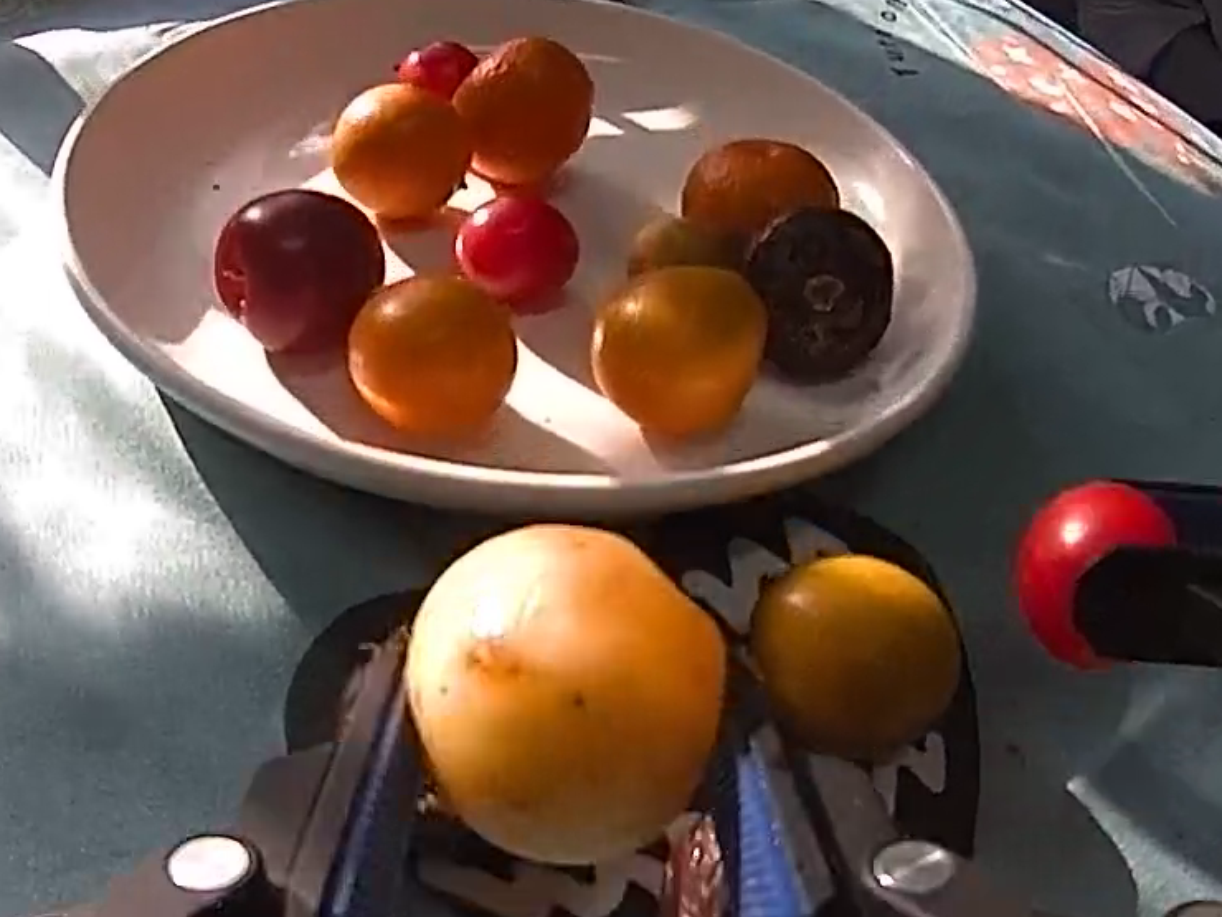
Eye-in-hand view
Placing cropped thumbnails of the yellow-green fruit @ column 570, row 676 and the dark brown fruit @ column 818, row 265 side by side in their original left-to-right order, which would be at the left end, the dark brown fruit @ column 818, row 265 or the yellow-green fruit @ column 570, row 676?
The yellow-green fruit

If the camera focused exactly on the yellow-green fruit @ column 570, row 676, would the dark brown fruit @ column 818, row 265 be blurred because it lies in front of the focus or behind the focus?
Behind the focus

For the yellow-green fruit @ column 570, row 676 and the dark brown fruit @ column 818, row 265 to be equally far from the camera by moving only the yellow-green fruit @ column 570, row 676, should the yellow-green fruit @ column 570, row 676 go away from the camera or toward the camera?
Away from the camera

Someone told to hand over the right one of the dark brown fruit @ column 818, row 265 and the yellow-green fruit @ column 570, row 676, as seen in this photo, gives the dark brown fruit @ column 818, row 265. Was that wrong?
No

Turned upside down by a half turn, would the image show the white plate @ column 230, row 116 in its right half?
Yes

